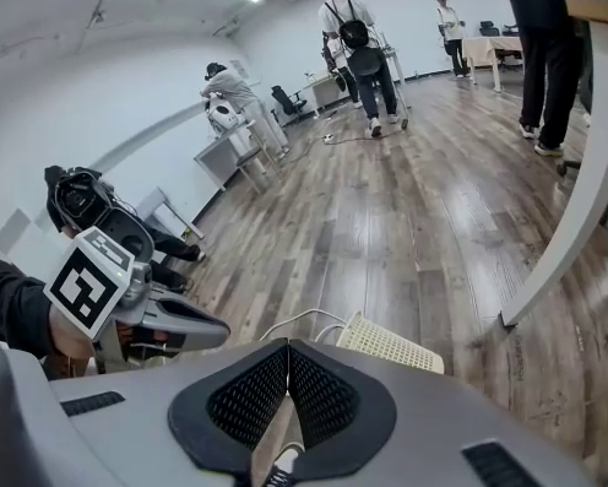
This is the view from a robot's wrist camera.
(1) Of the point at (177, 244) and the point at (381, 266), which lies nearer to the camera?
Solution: The point at (381, 266)
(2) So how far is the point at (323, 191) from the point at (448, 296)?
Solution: 108.8cm
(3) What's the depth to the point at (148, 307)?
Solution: 14.5cm
